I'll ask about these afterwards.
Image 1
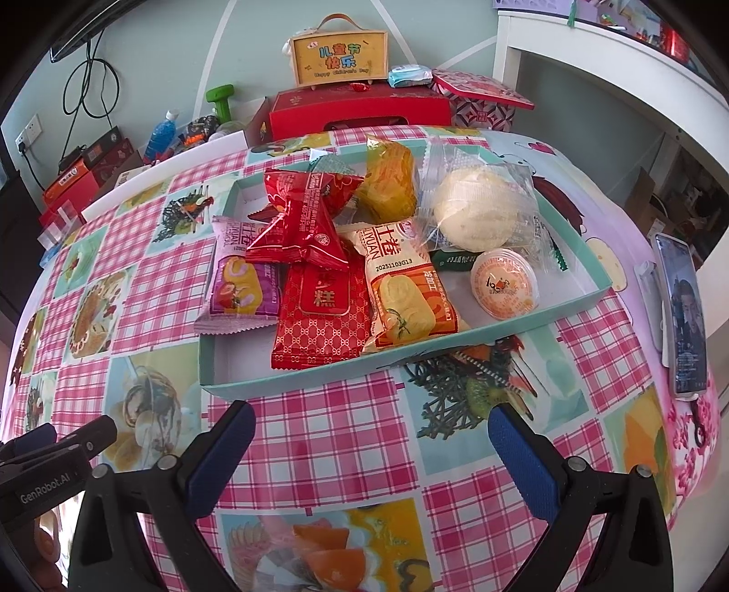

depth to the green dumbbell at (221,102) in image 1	44.1 centimetres.
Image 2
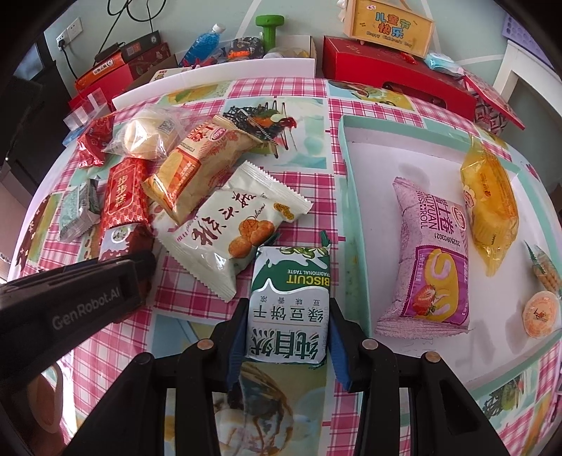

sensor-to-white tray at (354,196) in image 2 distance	13.0 centimetres.
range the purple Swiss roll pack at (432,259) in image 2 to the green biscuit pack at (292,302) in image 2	8.0 centimetres.
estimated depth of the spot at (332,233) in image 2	15.2 centimetres.
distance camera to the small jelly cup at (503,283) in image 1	16.4 centimetres.
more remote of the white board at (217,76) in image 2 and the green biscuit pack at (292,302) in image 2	The white board.
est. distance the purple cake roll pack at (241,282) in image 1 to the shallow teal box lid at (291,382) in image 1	7.1 centimetres.
